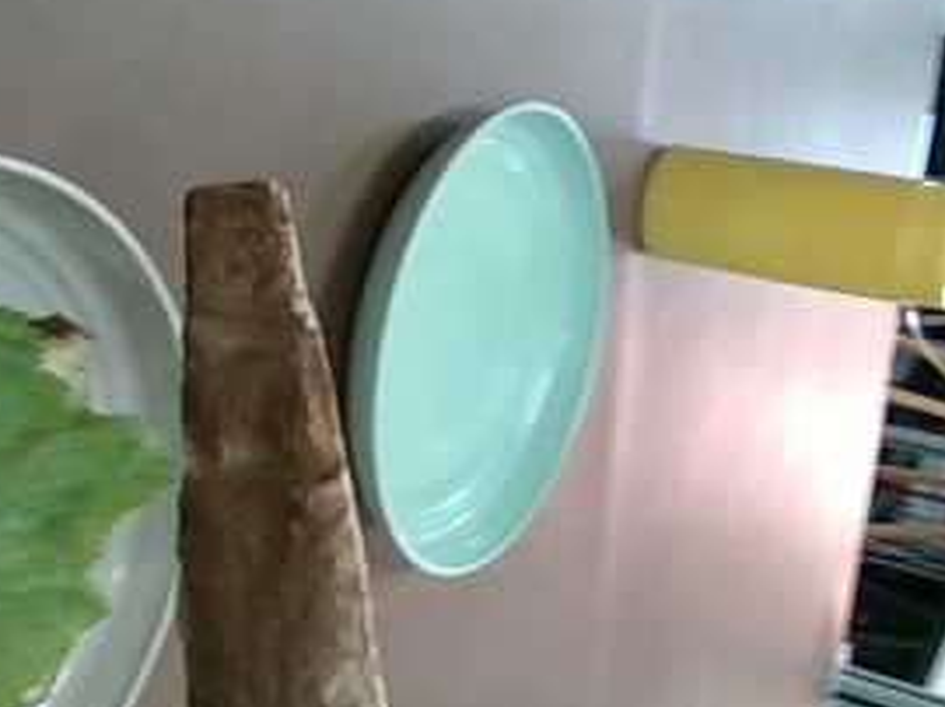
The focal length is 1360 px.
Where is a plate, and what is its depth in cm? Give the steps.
Pixel: (488, 267)
Endpoints: (430, 571), (523, 105)
Span in pixels = sqrt((523 - 430)^2 + (571 - 105)^2) = 475 px
Actual span ≈ 19.7 cm
Depth = focal length * actual span / span in pixels = 1360 * 19.7 / 475 = 56.4 cm
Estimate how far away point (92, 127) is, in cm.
37.7
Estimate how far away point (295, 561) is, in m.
0.136
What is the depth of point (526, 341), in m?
0.638
